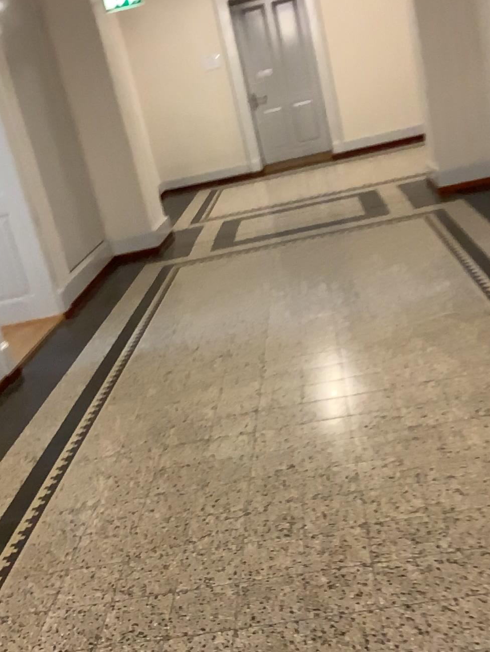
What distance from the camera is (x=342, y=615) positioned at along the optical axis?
218 centimetres

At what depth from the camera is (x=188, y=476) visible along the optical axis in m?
3.14

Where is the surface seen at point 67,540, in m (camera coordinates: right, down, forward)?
(-0.63, 0.76, 2.87)

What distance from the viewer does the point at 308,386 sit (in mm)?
3699

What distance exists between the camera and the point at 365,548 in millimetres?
2444

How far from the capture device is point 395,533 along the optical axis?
8.14 feet

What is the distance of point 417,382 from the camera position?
347 cm

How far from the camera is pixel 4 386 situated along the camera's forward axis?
183 inches

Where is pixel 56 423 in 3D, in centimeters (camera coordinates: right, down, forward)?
(-92, 48, 394)

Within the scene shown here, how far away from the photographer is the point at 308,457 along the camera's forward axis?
3.06 m

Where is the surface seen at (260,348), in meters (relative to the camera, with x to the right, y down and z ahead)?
(0.08, 0.12, 4.31)

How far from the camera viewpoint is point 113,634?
232 cm

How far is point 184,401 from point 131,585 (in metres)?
1.40
